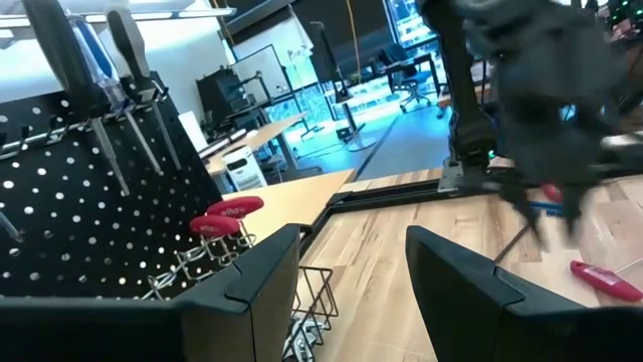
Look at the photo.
Suppose the red handle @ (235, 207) got nudged directly away from the red T-handled key @ (599, 277). Would it move to the left or right in the image? Format: JSON
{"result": "left"}

Someone behind the camera has a finger on the red T-handled key @ (599, 277). Should I tell them to slide it left or right to reach the thin metal shaft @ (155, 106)? Format: JSON
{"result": "left"}

Scanning this photo from bottom to top, which do you reach first, the red handle or the red T-handled key @ (599, 277)? Format: JSON
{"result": "the red T-handled key"}

In a right-to-left scan of the image, is the thin metal shaft met before or after the midpoint? Format: JSON
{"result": "after"}

